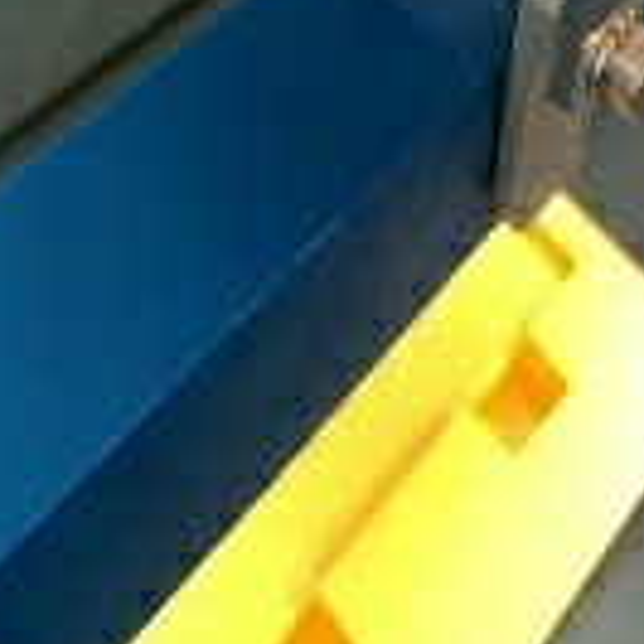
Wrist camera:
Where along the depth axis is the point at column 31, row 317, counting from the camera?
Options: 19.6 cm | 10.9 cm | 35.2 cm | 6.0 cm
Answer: 10.9 cm
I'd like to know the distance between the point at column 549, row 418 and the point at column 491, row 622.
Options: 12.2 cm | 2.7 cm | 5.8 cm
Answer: 5.8 cm
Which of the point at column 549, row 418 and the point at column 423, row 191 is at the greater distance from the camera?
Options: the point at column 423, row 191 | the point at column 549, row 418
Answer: the point at column 549, row 418
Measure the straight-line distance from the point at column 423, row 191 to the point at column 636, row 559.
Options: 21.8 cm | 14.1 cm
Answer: 21.8 cm
